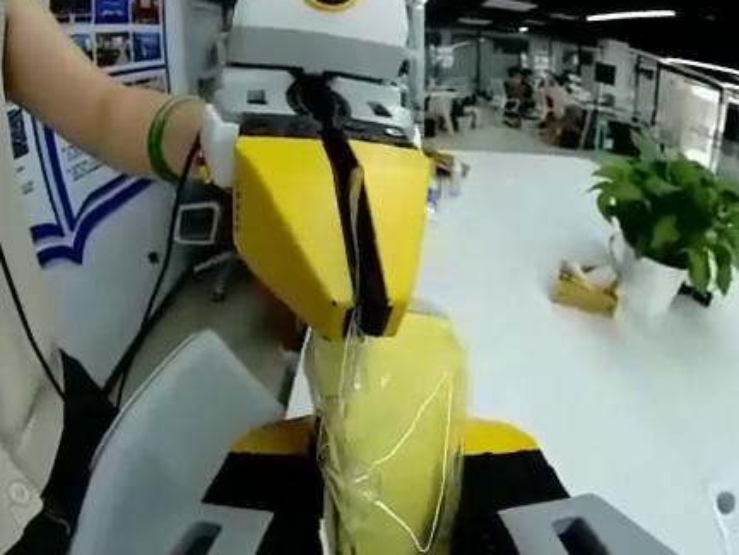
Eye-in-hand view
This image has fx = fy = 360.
<question>Distance from the point at (587,74) to the point at (194,468) (centimetres)?</question>
<answer>Around 646.9 cm, point to point.</answer>
<question>Find the distance between the point at (519,473) and the camera. Give it in centimetres.</question>
<answer>Close to 7.2 cm.</answer>
<question>The point at (194,468) or the point at (587,74): which one is nearer the camera?</question>
<answer>The point at (194,468) is the nearer one.</answer>
<question>At what distance from the camera does the point at (245,168) appear (centimetres)?</question>
<answer>7.4 cm, roughly.</answer>
<question>the depth at the point at (276,202) (centimetres)?</question>
<answer>I'd say 6.7 cm.</answer>
<question>farther from camera: the point at (158,214) or the point at (642,230)?</question>
<answer>That's the point at (158,214).</answer>
<question>Between the point at (245,168) and the point at (519,473), how far is it (centimetres)?</question>
<answer>Estimated: 9.5 cm.</answer>
